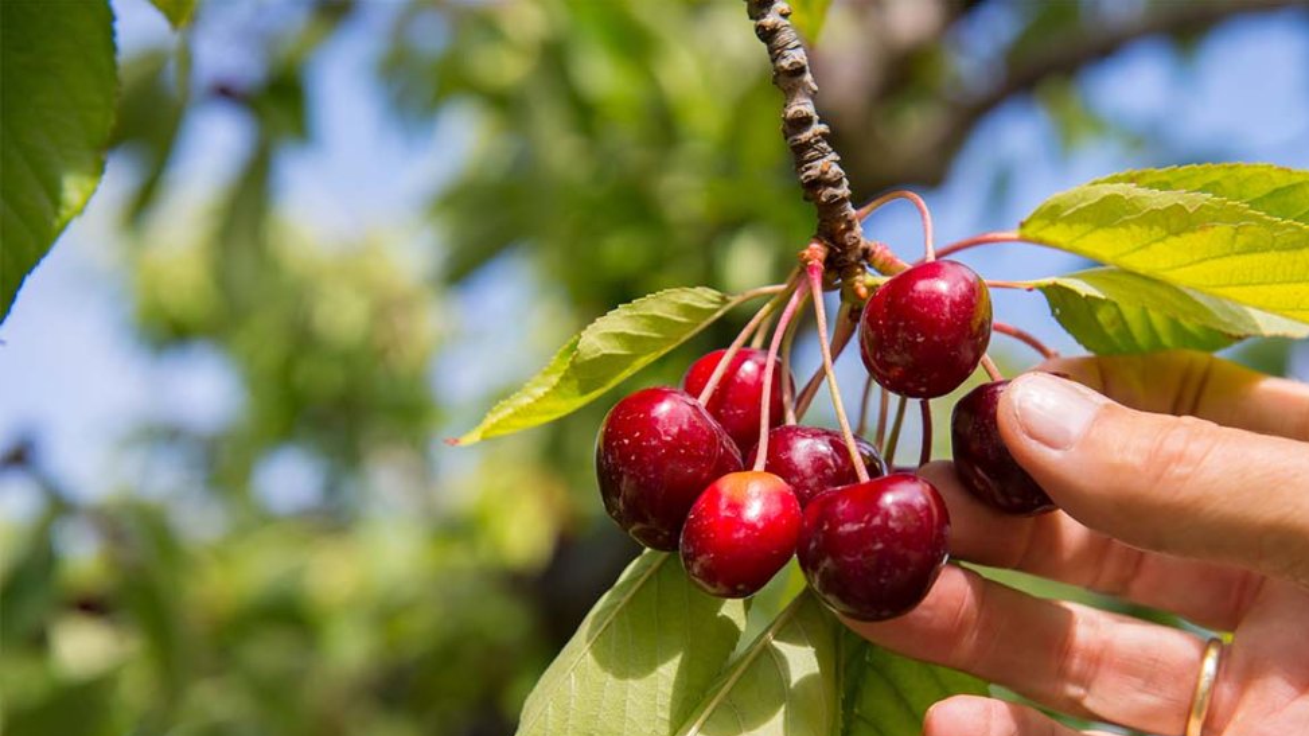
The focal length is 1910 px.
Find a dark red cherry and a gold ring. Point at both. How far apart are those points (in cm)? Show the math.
Dark red cherry: pixel (659, 463), depth ≈ 28.7 cm
Gold ring: pixel (1204, 692), depth ≈ 36.0 cm
Difference across the image ≈ 10.7 cm
Depth difference = 36.0 - 28.7 = 7.3 cm
Total distance = sqrt(difference across the image^2 + depth difference^2) = sqrt(10.7^2 + 7.3^2) = 13.0 cm
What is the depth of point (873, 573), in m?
0.275
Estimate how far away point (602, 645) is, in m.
0.297
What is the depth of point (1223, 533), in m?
0.292
